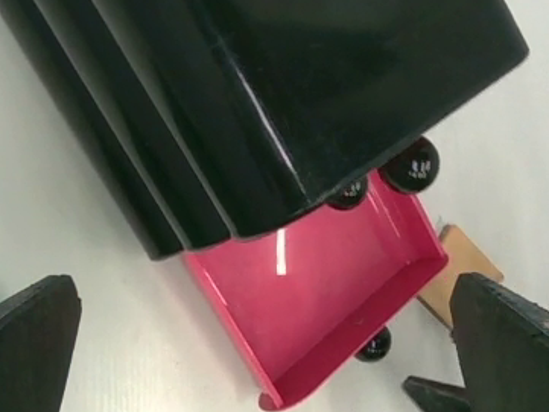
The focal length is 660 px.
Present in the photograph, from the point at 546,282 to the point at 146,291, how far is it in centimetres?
36.2

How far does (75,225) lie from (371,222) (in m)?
0.213

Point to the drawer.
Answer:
[320,288]

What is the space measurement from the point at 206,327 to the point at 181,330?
17mm

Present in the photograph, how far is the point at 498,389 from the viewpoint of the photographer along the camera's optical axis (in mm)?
120

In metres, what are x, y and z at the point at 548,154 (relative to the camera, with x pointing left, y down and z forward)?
(-0.251, -0.047, 0.603)

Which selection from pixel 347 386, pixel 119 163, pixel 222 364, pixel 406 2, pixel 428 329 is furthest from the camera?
pixel 428 329

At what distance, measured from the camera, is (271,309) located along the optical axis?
436 mm

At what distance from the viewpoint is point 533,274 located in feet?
1.871

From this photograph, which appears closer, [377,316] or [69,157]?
[69,157]

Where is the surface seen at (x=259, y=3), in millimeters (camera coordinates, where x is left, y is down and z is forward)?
(6, -80, 260)

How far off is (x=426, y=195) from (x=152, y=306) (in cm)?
24.1

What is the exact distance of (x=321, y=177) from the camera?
0.868 feet

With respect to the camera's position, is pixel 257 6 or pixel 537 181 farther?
pixel 537 181

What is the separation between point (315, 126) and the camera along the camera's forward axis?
0.865 feet

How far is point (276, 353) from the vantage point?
43.3cm

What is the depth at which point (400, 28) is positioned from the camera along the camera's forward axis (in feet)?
0.954

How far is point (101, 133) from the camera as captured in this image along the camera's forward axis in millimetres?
357
